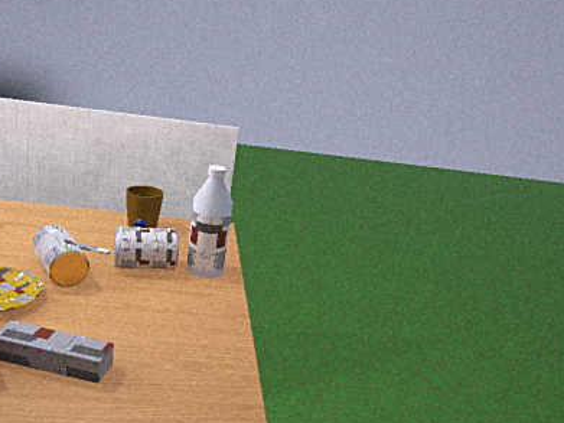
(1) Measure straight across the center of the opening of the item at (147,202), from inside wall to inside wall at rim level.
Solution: about 2.7 inches
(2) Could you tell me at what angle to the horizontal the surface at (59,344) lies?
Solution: about 1°
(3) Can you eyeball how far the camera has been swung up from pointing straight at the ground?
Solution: about 71°
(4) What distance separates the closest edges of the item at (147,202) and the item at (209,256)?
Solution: about 6.0 inches
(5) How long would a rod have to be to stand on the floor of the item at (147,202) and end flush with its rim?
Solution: about 3.0 inches
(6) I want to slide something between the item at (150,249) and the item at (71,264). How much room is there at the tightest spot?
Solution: about 2.2 inches
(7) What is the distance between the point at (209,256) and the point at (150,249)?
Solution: about 4.2 inches
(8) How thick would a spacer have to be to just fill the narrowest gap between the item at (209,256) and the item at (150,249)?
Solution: about 0.9 inches
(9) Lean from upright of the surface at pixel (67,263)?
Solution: about 1°
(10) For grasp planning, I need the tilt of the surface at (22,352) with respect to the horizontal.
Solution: about 89°
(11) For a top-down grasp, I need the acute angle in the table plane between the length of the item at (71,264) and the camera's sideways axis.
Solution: about 56°
